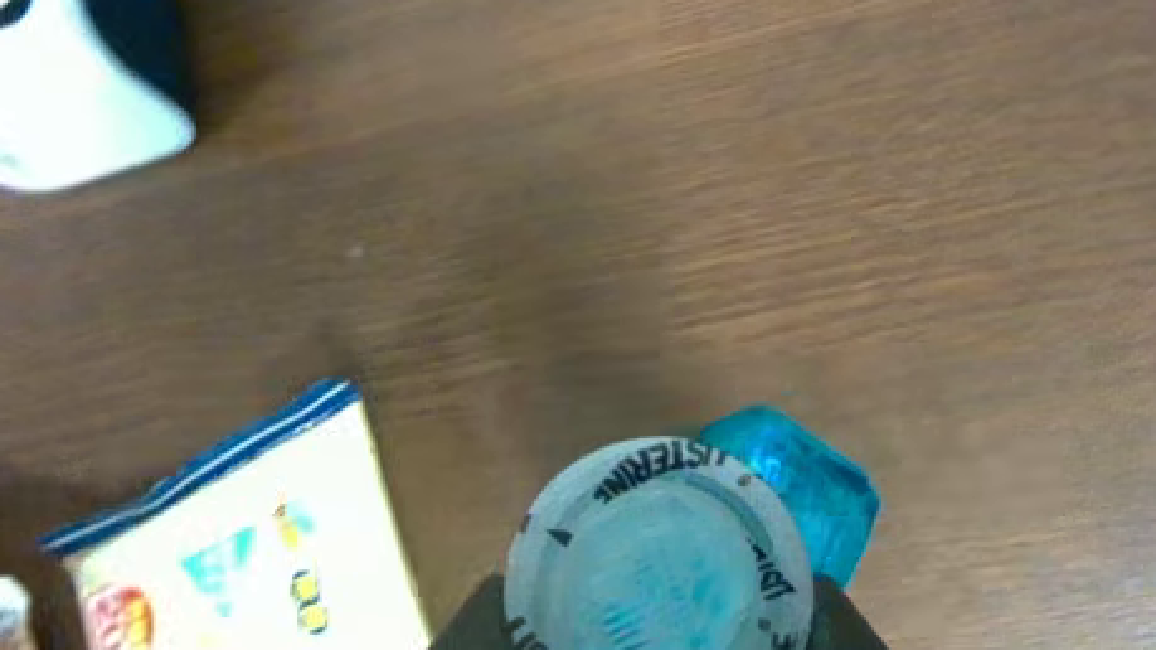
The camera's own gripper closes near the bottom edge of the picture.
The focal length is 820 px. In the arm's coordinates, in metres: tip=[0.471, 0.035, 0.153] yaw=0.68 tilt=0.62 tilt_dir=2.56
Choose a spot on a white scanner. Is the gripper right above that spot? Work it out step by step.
White scanner: pixel (18, 31)
Where the gripper would land: (650, 622)
Offset right in the picture ≈ -0.232 m
Offset up in the picture ≈ 0.152 m
Picture right, in the arm's axes = (cos(yaw), sin(yaw)) = (cos(0.68), sin(0.68)) = (0.778, 0.629)
Picture up, in the arm's axes = (-sin(yaw), cos(yaw)) = (-0.629, 0.778)
Move = offset right · picture right + offset up · picture up = -0.232 · (0.778, 0.629) + 0.152 · (-0.629, 0.778) = (-0.276, -0.028) m
New position = tip + move = (0.471, 0.035) + (-0.276, -0.028) = (0.195, 0.007) m
Length of the move = √((-0.276)² + (-0.028)²) = 0.277 m
Lined up (within 0.02 m)? 0.277 ≥ 0.02, so no
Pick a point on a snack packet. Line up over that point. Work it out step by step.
Snack packet: pixel (253, 623)
Where the gripper would land: (650, 622)
Offset right in the picture ≈ -0.152 m
Offset up in the picture ≈ -0.033 m
Picture right, in the arm's axes = (cos(yaw), sin(yaw)) = (cos(0.68), sin(0.68)) = (0.778, 0.629)
Picture up, in the arm's axes = (-sin(yaw), cos(yaw)) = (-0.629, 0.778)
Move = offset right · picture right + offset up · picture up = -0.152 · (0.778, 0.629) + (-0.033) · (-0.629, 0.778) = (-0.097, -0.121) m
New position = tip + move = (0.471, 0.035) + (-0.097, -0.121) = (0.374, -0.086) m
Length of the move = √((-0.097)² + (-0.121)²) = 0.155 m
Lined up before moving (within 0.02 m)? 0.155 ≥ 0.02, so no
